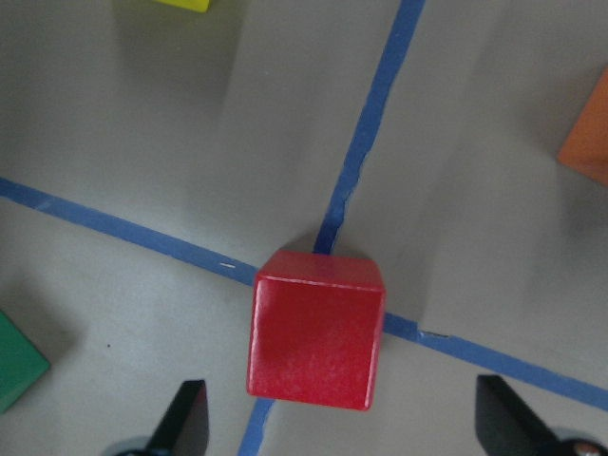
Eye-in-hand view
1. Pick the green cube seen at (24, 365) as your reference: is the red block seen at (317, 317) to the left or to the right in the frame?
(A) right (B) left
(A) right
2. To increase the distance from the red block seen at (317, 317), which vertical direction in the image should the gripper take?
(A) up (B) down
(B) down
